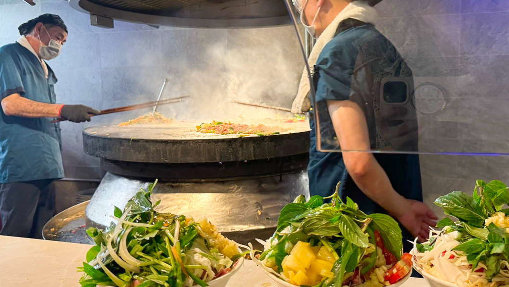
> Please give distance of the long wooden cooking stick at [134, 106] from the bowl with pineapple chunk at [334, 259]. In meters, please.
approximately 2.179 meters
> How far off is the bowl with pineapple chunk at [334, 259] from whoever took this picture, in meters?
approximately 0.680 meters
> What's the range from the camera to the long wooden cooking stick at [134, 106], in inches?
approximately 107.6 inches
